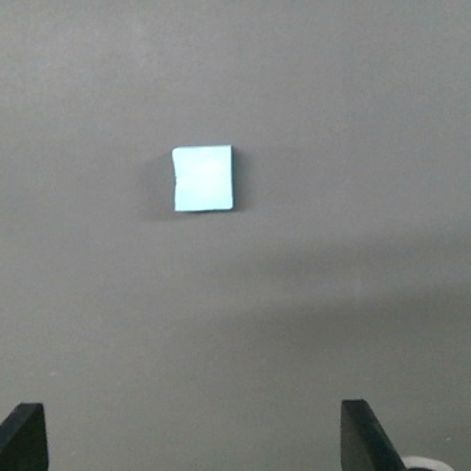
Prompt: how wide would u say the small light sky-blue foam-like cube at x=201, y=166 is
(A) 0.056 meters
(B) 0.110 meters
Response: A

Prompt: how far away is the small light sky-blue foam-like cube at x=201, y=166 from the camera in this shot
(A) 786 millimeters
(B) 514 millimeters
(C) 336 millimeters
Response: B

